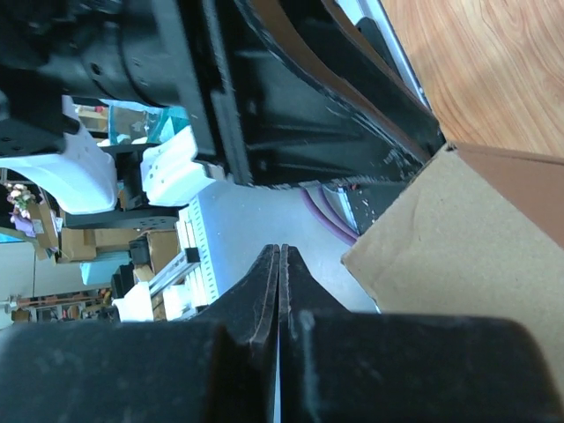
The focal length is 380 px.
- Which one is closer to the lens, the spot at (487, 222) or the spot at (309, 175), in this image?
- The spot at (487, 222)
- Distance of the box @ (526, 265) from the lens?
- 10.8 centimeters
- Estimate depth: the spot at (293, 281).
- 10.2 centimeters
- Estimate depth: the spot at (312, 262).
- 46.1 centimeters
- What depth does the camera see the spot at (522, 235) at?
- 10.9 centimeters
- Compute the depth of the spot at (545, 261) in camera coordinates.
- 10.5 centimeters
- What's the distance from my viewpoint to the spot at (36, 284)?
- 456.1 centimeters
